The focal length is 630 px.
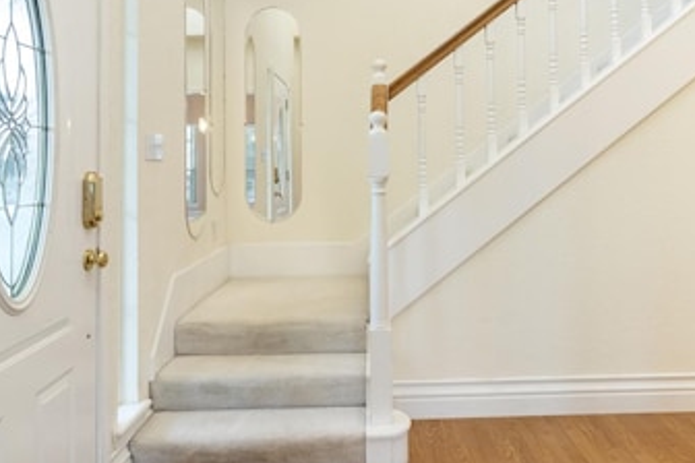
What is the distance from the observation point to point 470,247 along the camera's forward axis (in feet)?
9.64

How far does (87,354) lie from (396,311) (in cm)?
135

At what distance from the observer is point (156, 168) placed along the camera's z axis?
2729 mm

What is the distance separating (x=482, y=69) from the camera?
387cm

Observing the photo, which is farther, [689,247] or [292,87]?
[292,87]

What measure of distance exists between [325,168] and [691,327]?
2.27 meters

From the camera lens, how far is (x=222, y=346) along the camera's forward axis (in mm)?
3047

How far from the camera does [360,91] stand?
13.0ft

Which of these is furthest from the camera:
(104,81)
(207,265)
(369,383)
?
(207,265)

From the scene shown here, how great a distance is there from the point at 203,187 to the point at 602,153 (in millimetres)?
2063

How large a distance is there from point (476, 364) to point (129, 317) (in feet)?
5.04

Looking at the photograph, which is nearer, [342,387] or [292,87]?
[342,387]

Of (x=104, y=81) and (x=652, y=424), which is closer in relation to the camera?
(x=104, y=81)

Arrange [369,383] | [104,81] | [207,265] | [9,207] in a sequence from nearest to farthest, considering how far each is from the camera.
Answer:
[9,207] → [104,81] → [369,383] → [207,265]

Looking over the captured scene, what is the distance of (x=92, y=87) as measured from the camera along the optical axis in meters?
2.11

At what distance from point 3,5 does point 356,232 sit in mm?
2669

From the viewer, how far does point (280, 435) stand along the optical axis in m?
2.58

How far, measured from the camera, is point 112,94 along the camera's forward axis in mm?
2285

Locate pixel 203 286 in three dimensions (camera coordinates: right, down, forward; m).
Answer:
(-0.75, 0.27, 3.50)

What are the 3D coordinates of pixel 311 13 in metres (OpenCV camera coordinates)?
(-0.23, -1.40, 3.96)

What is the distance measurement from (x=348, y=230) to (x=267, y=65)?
1.17 m

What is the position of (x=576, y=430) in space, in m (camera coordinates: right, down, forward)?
(1.02, 0.88, 2.84)

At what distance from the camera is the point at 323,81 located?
3988 mm
